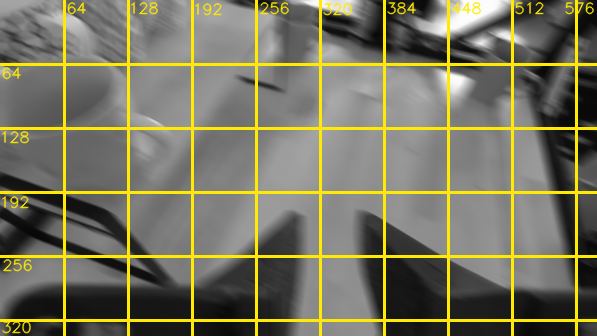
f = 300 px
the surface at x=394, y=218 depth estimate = 17.8 in
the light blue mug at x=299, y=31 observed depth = 23.1 in
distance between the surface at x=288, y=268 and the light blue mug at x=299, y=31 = 23.4 in
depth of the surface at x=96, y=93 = 9.6 in
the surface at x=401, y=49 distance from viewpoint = 28.0 in
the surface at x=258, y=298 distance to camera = 1.8 in
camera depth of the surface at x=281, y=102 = 23.1 in
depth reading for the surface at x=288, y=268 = 2.8 in
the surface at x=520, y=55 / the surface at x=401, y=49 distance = 9.3 in
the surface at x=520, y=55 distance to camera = 22.9 in
